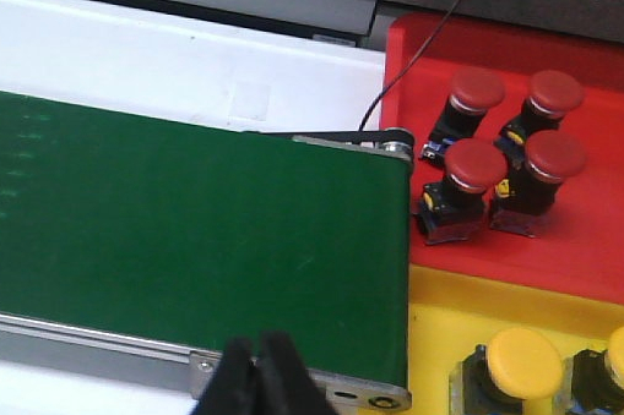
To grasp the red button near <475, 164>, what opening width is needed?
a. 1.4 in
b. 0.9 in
a. 1.4 in
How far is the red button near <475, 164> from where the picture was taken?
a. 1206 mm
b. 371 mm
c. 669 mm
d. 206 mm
b. 371 mm
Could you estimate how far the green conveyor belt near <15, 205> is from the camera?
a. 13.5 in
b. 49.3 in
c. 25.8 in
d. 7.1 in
a. 13.5 in
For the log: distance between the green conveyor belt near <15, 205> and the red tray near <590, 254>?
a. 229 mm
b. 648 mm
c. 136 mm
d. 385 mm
d. 385 mm
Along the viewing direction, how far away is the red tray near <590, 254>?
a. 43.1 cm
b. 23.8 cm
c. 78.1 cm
a. 43.1 cm
